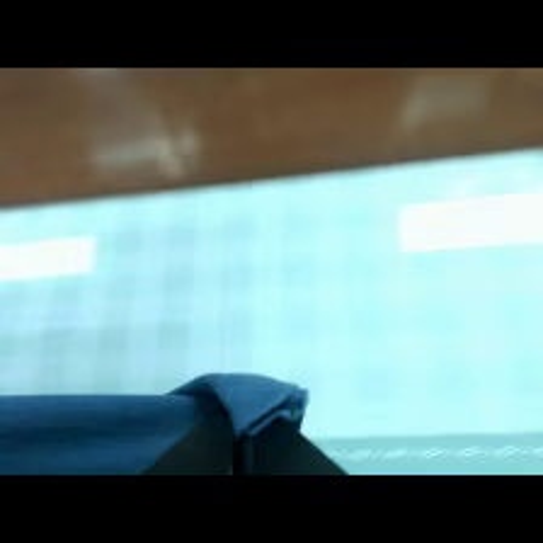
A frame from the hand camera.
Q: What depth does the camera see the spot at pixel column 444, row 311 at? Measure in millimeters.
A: 636mm
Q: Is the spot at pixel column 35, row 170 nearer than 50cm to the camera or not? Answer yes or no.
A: no
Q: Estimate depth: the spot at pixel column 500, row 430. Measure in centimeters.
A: 56.1cm
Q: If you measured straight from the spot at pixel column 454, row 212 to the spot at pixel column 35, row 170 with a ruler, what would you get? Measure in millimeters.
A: 577mm
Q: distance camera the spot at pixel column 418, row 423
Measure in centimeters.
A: 58.0cm
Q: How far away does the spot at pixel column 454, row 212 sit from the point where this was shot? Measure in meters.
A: 0.695m
